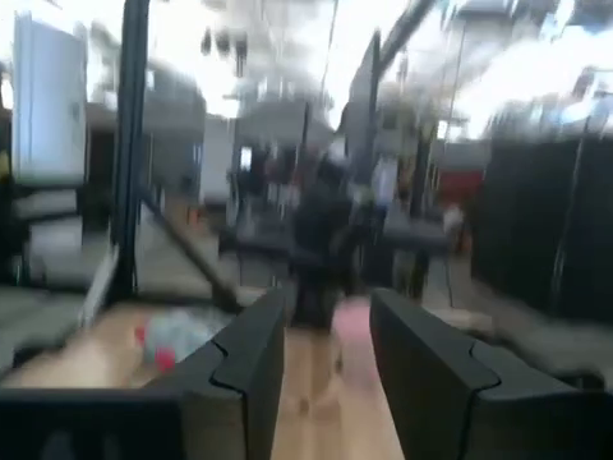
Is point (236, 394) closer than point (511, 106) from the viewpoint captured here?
Yes

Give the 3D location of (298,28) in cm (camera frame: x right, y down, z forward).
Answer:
(-7.6, -172.0, 354.0)

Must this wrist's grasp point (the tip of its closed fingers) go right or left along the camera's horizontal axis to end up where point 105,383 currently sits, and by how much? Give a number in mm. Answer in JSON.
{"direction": "left", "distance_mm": 252}

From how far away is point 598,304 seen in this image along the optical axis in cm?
330.3

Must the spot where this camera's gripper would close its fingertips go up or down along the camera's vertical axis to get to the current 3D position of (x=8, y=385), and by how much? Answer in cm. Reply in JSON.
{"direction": "down", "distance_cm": 16.1}

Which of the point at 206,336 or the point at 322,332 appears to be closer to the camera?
the point at 206,336

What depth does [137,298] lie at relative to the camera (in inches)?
31.11

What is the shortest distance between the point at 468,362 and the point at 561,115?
4.201 metres

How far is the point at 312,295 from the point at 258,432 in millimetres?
709

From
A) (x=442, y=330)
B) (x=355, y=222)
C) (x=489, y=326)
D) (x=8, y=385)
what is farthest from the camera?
(x=489, y=326)

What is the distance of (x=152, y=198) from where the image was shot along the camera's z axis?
2.512ft

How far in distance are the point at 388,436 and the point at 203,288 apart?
20.33 inches

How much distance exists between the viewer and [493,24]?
3476 mm

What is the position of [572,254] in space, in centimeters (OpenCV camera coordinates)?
(209.9, 19.7, 333.9)

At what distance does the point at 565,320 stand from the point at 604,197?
100.9 cm

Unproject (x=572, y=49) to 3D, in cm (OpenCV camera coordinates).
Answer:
(215.8, -146.8, 343.8)

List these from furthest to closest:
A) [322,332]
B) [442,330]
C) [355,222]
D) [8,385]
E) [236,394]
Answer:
1. [322,332]
2. [355,222]
3. [8,385]
4. [442,330]
5. [236,394]

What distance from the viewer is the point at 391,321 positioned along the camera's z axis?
8.9 cm

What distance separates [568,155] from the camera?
10.825ft

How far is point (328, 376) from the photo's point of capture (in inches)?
23.19

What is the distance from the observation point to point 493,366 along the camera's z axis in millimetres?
65

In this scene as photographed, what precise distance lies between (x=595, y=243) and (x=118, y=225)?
359.1 centimetres

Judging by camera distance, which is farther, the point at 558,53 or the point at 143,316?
the point at 558,53

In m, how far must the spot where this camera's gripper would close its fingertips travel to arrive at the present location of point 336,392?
0.481

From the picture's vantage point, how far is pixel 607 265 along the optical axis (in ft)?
10.627

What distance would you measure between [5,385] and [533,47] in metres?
4.126

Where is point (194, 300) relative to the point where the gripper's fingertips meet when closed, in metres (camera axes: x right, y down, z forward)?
(-0.227, 0.121, 0.699)
